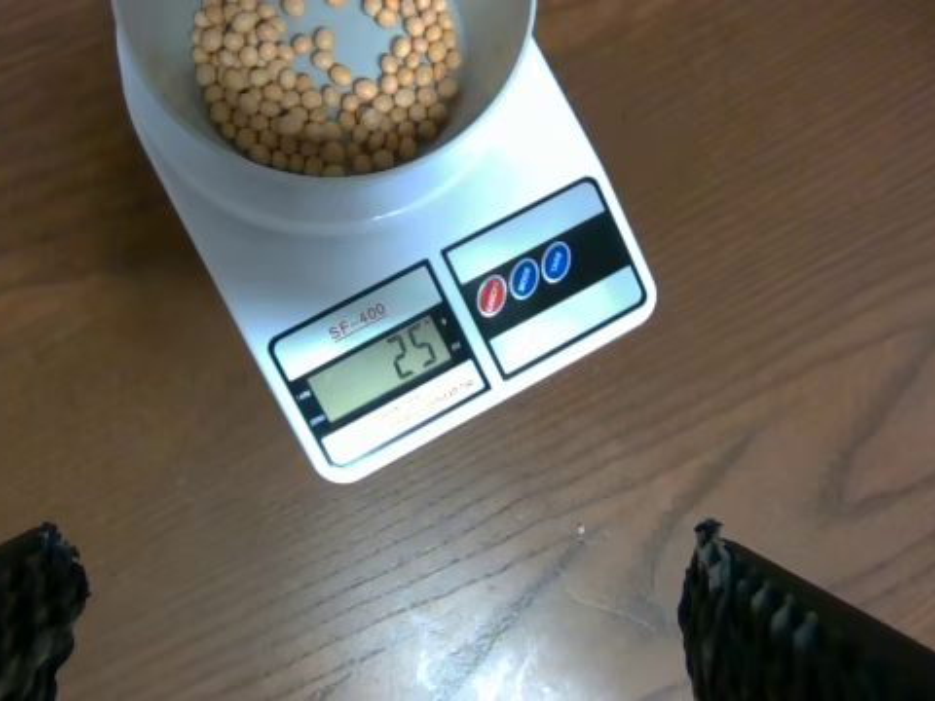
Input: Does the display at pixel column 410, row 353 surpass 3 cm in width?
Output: no
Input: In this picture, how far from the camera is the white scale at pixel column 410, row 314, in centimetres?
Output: I'd estimate 23.7 cm.
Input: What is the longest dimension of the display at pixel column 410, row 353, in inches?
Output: Approximately 2.0 in.
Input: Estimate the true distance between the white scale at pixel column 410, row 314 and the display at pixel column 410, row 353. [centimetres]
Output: About 1.5 cm, straight-line.
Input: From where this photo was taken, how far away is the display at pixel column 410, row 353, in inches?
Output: That's 9.4 in.
